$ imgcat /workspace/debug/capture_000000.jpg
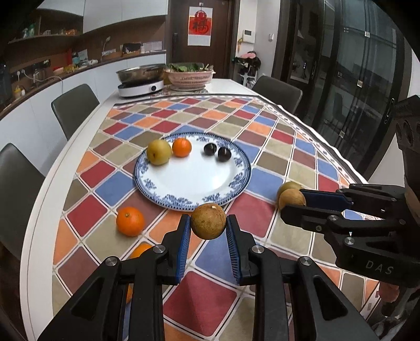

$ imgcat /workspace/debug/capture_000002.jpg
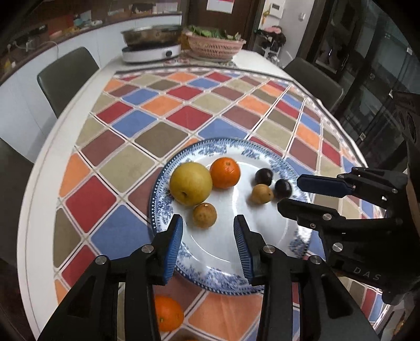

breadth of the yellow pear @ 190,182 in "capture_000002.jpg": 4.6 cm.
